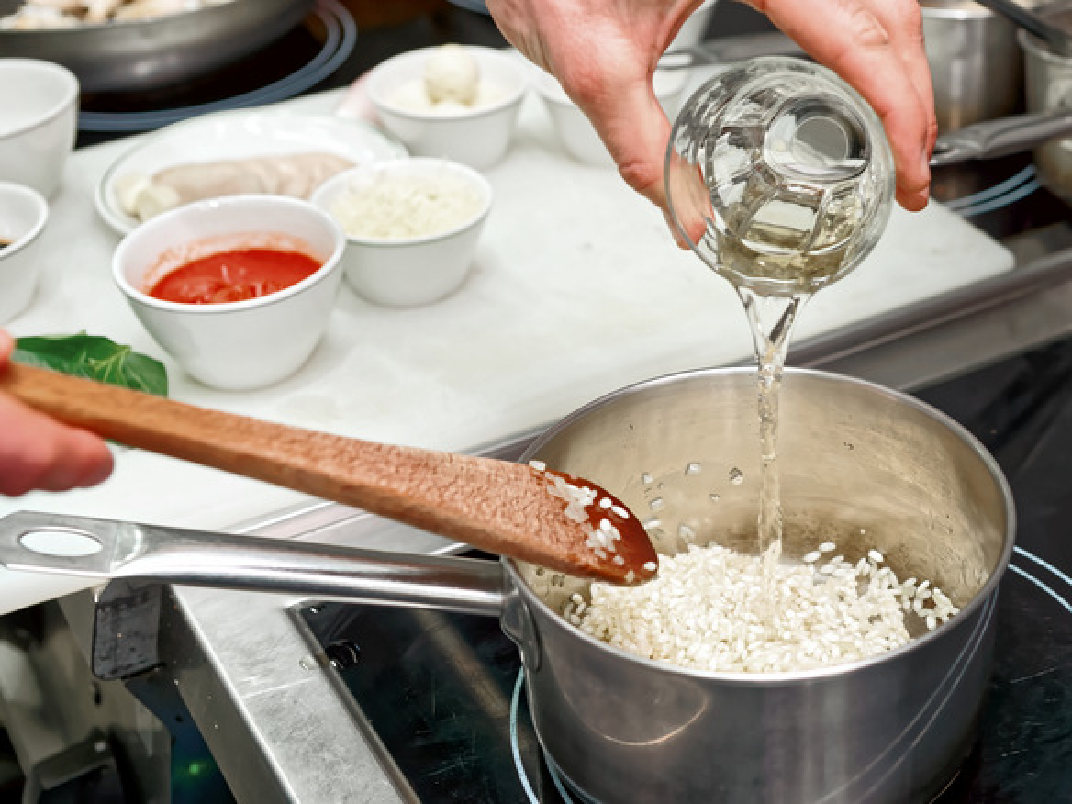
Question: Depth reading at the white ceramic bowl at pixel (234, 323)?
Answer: The white ceramic bowl at pixel (234, 323) has a depth from the camera of 777 millimetres.

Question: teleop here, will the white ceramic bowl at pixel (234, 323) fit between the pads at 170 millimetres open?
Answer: Yes.

